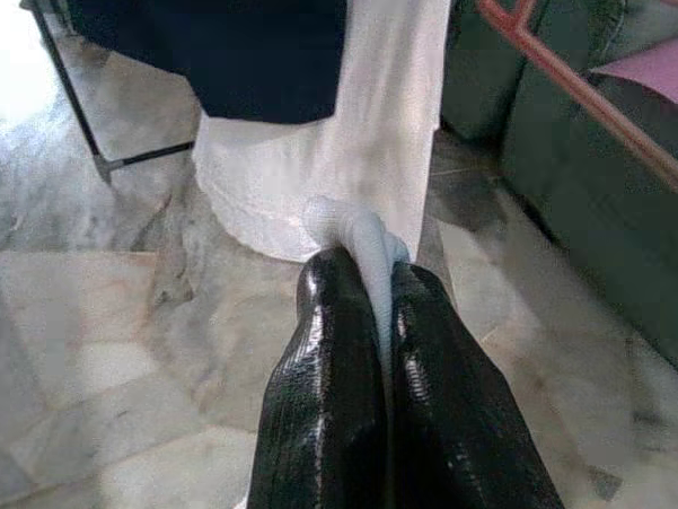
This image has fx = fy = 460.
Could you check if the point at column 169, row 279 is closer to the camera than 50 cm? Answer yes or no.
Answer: no
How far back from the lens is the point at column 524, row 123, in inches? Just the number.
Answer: 37.1
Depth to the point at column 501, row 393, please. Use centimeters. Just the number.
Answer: 6.3
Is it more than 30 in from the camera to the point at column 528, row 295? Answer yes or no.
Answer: yes
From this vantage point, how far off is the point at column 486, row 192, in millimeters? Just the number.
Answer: 1096
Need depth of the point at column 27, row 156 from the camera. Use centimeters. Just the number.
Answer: 106.7
